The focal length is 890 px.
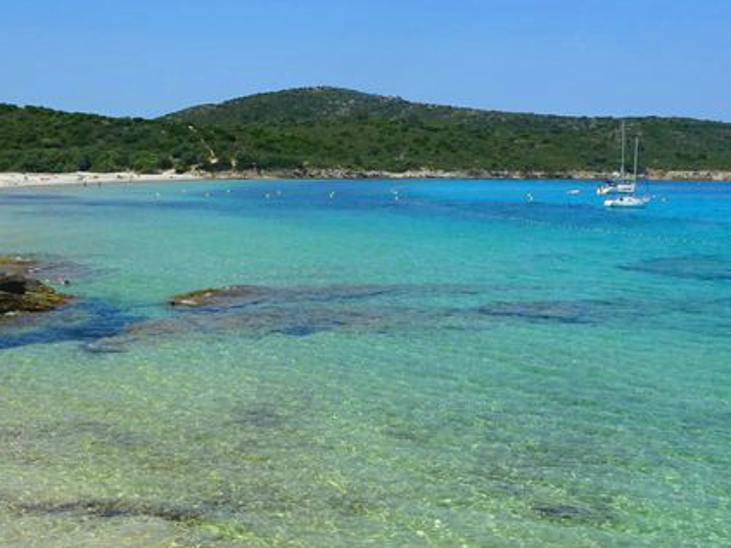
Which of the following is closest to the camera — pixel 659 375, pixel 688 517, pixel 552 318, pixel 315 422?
pixel 688 517

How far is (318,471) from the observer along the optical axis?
14.8 metres

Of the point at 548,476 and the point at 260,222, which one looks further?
the point at 260,222

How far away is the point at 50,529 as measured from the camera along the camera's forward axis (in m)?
12.4

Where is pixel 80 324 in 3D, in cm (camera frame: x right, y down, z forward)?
(-884, 157, 2828)

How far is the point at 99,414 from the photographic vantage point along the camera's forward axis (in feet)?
60.1

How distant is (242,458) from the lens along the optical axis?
50.9 ft

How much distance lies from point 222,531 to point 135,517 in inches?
53.4

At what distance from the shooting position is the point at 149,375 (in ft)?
70.2

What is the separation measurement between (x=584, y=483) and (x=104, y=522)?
732cm

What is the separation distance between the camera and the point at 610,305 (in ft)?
106

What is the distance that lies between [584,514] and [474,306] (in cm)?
1897

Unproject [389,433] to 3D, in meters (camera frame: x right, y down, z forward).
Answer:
(0.47, 3.02, 16.94)

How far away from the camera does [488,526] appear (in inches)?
495

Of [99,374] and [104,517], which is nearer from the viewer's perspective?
[104,517]

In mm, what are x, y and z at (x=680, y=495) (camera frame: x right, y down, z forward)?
(4884, 3437, 13655)

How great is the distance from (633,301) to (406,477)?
21.1m

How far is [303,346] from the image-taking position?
24599 millimetres

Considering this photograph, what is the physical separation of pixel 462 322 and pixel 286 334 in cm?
583

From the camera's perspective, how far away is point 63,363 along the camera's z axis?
22.8 meters

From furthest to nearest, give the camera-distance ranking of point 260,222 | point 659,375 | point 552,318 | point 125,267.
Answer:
point 260,222, point 125,267, point 552,318, point 659,375

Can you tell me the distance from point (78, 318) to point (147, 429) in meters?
13.1

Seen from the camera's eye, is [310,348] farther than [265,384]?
Yes
